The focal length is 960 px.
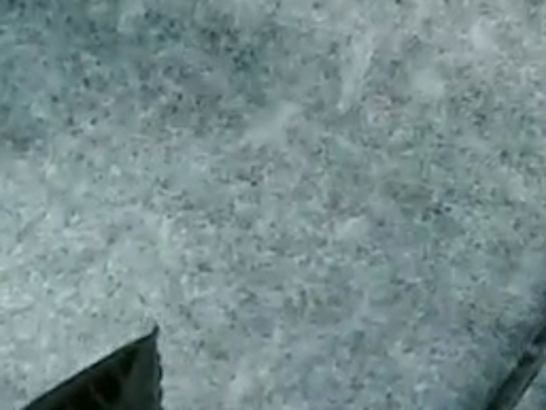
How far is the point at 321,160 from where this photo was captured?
207 mm

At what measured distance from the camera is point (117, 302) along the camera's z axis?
196 mm

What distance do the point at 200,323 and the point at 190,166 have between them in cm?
3.4

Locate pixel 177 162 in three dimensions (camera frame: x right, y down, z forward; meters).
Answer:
(-0.021, -0.009, 0.205)

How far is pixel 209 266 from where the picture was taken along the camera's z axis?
19.9 centimetres

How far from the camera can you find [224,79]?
211 mm

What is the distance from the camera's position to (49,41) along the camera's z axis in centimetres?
21.1

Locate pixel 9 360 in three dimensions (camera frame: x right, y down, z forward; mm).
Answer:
(-54, 32, 192)

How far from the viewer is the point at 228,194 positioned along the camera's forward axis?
8.02 inches

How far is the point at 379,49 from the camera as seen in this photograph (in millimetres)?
214

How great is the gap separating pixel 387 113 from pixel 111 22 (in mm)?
64

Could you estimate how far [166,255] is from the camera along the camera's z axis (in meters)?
0.20

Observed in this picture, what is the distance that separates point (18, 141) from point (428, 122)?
0.290 feet

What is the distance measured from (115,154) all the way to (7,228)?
0.03 metres

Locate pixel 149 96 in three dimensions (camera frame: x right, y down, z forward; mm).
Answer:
(-27, -24, 209)

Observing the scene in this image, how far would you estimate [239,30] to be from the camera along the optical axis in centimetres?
21.4
